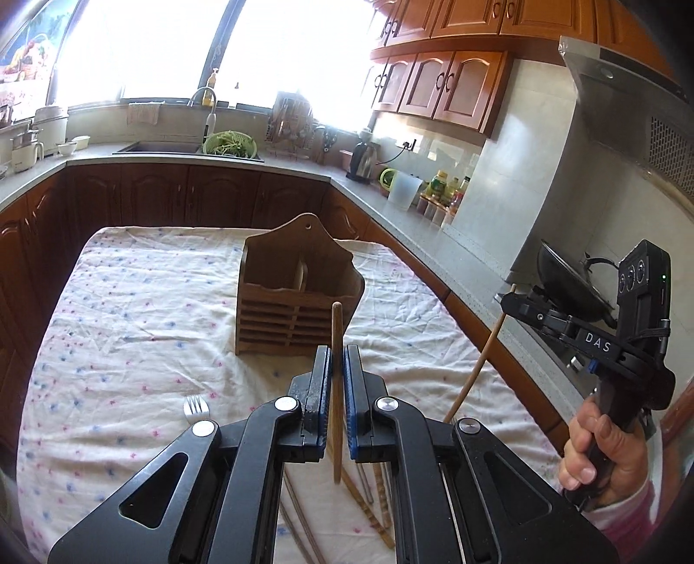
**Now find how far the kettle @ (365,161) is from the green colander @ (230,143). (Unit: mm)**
765

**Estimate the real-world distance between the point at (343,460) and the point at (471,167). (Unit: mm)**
1382

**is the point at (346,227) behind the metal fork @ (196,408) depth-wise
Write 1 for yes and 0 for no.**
1

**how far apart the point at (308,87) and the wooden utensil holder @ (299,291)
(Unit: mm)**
1937

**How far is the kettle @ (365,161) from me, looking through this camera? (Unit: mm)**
1387

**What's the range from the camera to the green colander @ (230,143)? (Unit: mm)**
1265

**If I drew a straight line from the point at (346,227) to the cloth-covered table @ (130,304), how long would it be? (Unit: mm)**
963

